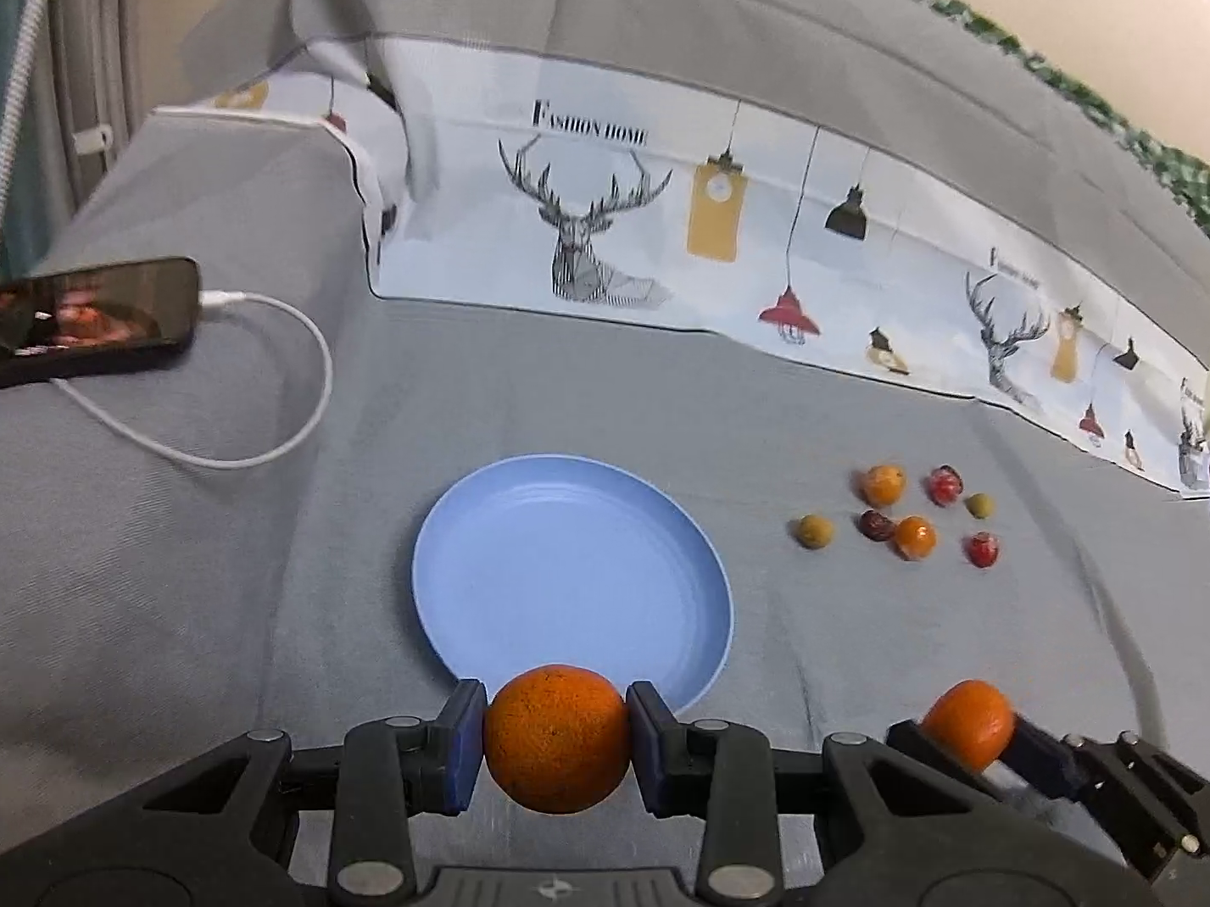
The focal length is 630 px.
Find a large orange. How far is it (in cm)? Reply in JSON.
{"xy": [557, 728], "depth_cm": 12.2}
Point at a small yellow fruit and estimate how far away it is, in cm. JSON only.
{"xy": [811, 530], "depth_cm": 46.5}
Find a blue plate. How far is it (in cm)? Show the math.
Pixel: (543, 560)
Endpoints: (412, 566), (730, 591)
Span in pixels = sqrt((730 - 412)^2 + (591 - 566)^2) = 319 px
Physical span ≈ 20.1 cm
Distance = focal length * physical span / span in pixels = 630 * 20.1 / 319 = 39.7 cm
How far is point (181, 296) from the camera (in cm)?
24.7
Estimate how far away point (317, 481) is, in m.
0.404
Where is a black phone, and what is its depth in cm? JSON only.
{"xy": [104, 319], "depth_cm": 22.5}
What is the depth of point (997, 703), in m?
0.168
